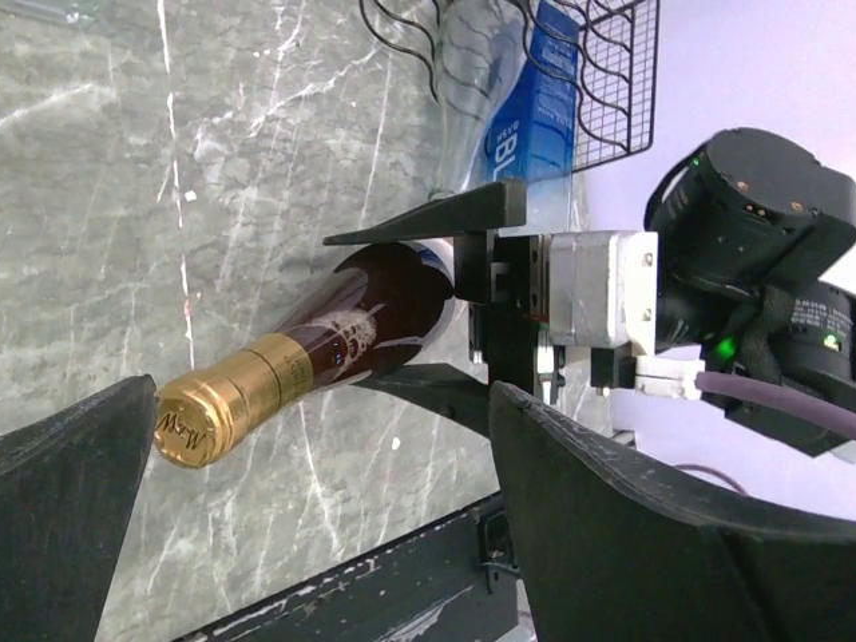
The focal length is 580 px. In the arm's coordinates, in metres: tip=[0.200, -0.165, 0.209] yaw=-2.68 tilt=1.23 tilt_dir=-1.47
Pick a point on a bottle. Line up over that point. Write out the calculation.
Bottle: at (380, 308)
Spot straight below the gripper: (211, 399)
Error right in the image: about 0.112 m
Error up in the image: about 0.053 m
Image right, in the arm's axes = (cos(yaw), sin(yaw)) = (cos(-2.68), sin(-2.68)) = (-0.895, -0.445)
Image up, in the arm's axes = (-sin(yaw), cos(yaw)) = (0.445, -0.895)
Move = error right * image right + error up * image up = 0.112 * (-0.895, -0.445) + 0.053 * (0.445, -0.895) = (-0.077, -0.097) m
Target = tip + move = (0.200, -0.165) + (-0.077, -0.097) = (0.123, -0.262) m
Distance to move = sqrt((-0.077)^2 + (-0.097)^2) = 0.124 m
Lined up already (within 0.02 m)? 0.124 >= 0.02, so no
